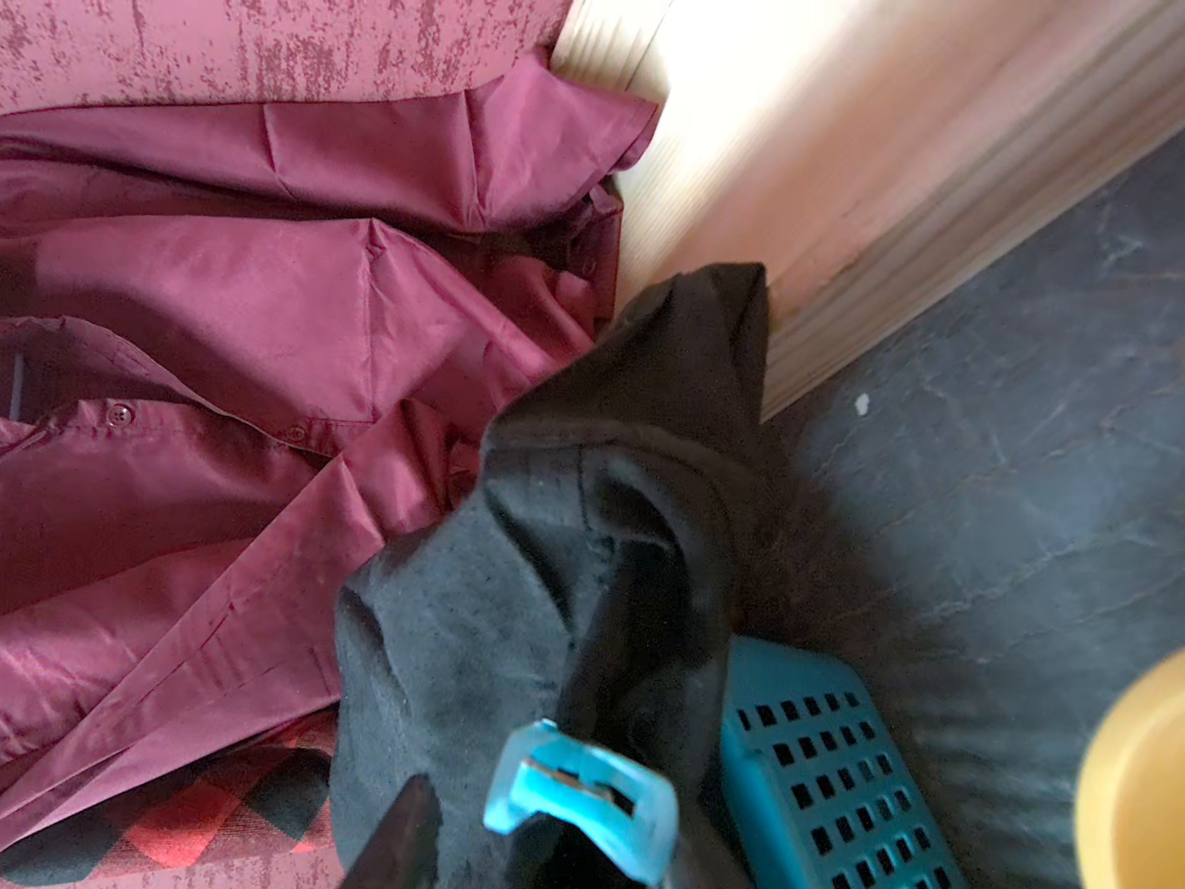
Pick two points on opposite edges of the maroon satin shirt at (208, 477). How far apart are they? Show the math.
Real size ~ 38.6 cm
Endpoints: (40, 111), (316, 709)
Size in the image = sqrt((316 - 40)**2 + (709 - 111)**2) = 659 px
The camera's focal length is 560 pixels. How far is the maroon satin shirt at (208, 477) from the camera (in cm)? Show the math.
Distance = focal length * real size / size in the image = 560 * 38.6 / 659 = 32.8 cm
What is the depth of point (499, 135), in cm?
34.0
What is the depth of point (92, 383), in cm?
31.8
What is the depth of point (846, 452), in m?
0.224
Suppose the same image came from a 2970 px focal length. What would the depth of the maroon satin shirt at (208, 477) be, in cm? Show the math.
Distance = focal length * real size / size in the image = 2970 * 38.6 / 659 = 174.0 cm
